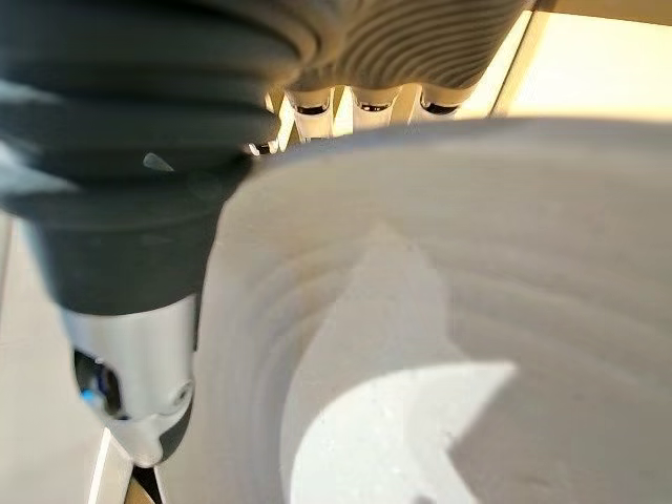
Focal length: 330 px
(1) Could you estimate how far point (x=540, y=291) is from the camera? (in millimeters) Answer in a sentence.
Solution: From the viewpoint of this photo, point (x=540, y=291) is 124 mm away.
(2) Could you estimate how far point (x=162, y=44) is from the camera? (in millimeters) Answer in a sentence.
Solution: From the viewpoint of this photo, point (x=162, y=44) is 42 mm away.
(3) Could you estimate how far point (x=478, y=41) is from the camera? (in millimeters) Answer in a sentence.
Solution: From the viewpoint of this photo, point (x=478, y=41) is 88 mm away.
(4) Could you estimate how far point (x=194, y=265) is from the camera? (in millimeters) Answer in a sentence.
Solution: From the viewpoint of this photo, point (x=194, y=265) is 79 mm away.
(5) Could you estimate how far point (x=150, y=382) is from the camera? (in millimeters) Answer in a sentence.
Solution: From the viewpoint of this photo, point (x=150, y=382) is 84 mm away.
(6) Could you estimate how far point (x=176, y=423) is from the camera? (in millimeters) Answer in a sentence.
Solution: From the viewpoint of this photo, point (x=176, y=423) is 97 mm away.
